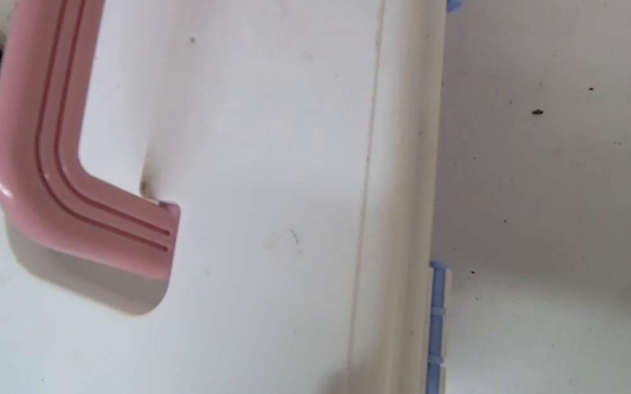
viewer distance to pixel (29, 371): 0.12m
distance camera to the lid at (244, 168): 0.11m
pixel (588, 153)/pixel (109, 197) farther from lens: pixel (588, 153)
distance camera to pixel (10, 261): 0.12m
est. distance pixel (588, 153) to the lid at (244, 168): 0.19m
